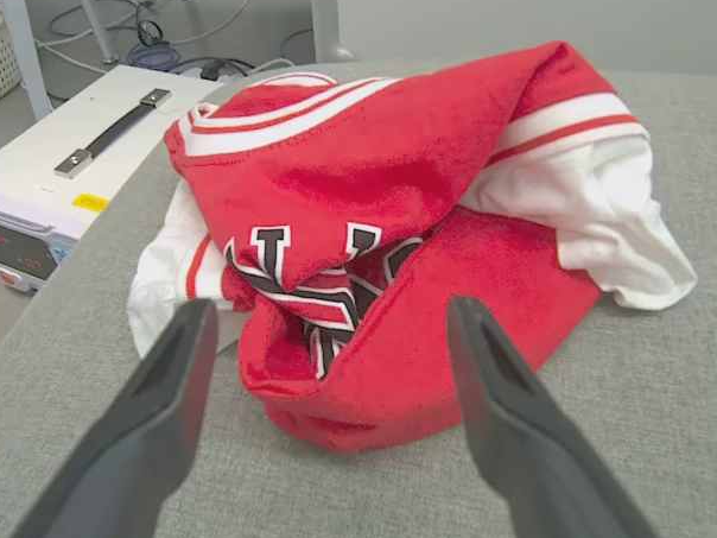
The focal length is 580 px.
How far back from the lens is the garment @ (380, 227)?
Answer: 20.4 centimetres.
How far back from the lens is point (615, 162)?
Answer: 22.8 centimetres.
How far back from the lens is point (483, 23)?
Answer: 62.2 centimetres.
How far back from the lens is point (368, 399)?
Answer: 17.2 centimetres.
